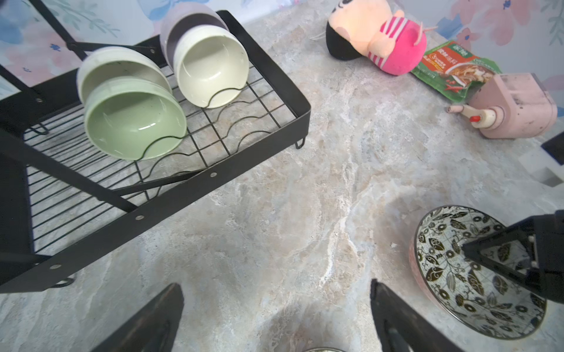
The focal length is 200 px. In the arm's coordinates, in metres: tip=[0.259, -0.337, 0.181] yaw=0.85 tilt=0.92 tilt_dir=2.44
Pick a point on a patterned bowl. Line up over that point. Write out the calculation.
Patterned bowl: at (490, 303)
Going straight down, the gripper lands at: (282, 285)
Error right in the picture ≈ 0.227 m
Error up in the picture ≈ -0.019 m
Picture right, in the arm's axes = (cos(yaw), sin(yaw)) = (cos(0.85), sin(0.85)) = (0.660, 0.751)
Picture up, in the arm's axes = (-sin(yaw), cos(yaw)) = (-0.751, 0.660)
Move = error right · picture right + error up · picture up = 0.227 · (0.660, 0.751) + (-0.019) · (-0.751, 0.660) = (0.164, 0.158) m
Target = tip + move = (0.259, -0.337) + (0.164, 0.158) = (0.423, -0.179) m
Length of the move = √(0.164² + 0.158²) = 0.228 m
Lined up already (within 0.02 m)? 0.228 ≥ 0.02, so no
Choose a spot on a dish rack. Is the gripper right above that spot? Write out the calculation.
Dish rack: at (81, 201)
Going straight down, the gripper lands at: (282, 285)
Error right in the picture ≈ -0.308 m
Error up in the picture ≈ 0.110 m
Picture right, in the arm's axes = (cos(yaw), sin(yaw)) = (cos(0.85), sin(0.85)) = (0.660, 0.751)
Picture up, in the arm's axes = (-sin(yaw), cos(yaw)) = (-0.751, 0.660)
Move = error right · picture right + error up · picture up = -0.308 · (0.660, 0.751) + 0.110 · (-0.751, 0.660) = (-0.286, -0.159) m
Target = tip + move = (0.259, -0.337) + (-0.286, -0.159) = (-0.027, -0.496) m
Length of the move = √((-0.286)² + (-0.159)²) = 0.327 m
Lined up (within 0.02 m)? 0.327 ≥ 0.02, so no
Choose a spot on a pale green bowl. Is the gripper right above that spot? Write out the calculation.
Pale green bowl: at (134, 113)
Going straight down, the gripper lands at: (282, 285)
Error right in the picture ≈ -0.213 m
Error up in the picture ≈ 0.212 m
Picture right, in the arm's axes = (cos(yaw), sin(yaw)) = (cos(0.85), sin(0.85)) = (0.660, 0.751)
Picture up, in the arm's axes = (-sin(yaw), cos(yaw)) = (-0.751, 0.660)
Move = error right · picture right + error up · picture up = -0.213 · (0.660, 0.751) + 0.212 · (-0.751, 0.660) = (-0.300, -0.020) m
Target = tip + move = (0.259, -0.337) + (-0.300, -0.020) = (-0.041, -0.357) m
Length of the move = √((-0.300)² + (-0.020)²) = 0.301 m
Lined up (within 0.02 m)? 0.301 ≥ 0.02, so no
